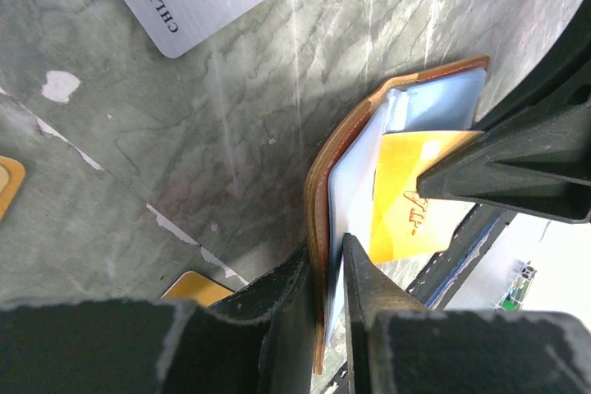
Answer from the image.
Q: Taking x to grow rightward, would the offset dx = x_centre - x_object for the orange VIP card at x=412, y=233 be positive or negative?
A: negative
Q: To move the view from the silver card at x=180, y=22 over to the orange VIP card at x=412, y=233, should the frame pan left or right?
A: right
